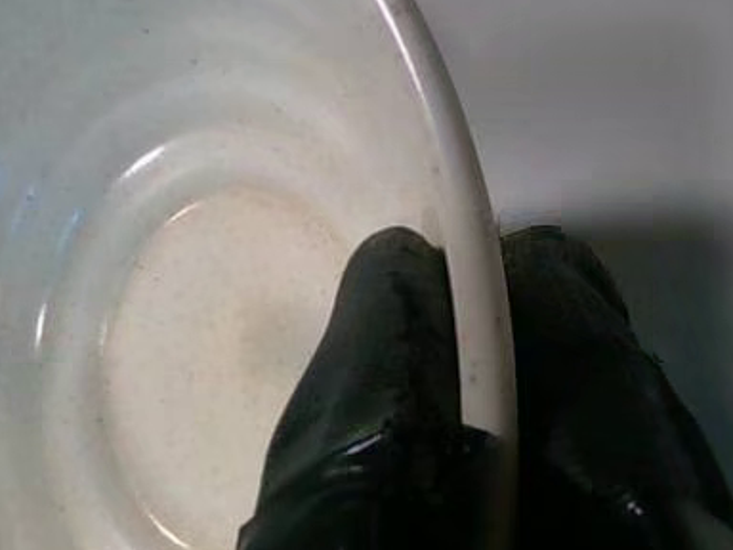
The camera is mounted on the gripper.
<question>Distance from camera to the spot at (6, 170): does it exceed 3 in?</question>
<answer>yep</answer>
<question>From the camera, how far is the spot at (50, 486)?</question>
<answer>Its depth is about 16.1 cm.</answer>
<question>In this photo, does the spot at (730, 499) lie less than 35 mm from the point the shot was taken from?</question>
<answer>nope</answer>
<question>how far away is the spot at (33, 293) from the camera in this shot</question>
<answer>16.6 cm or so.</answer>
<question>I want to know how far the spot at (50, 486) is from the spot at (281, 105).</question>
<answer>Around 9.1 cm, point to point.</answer>
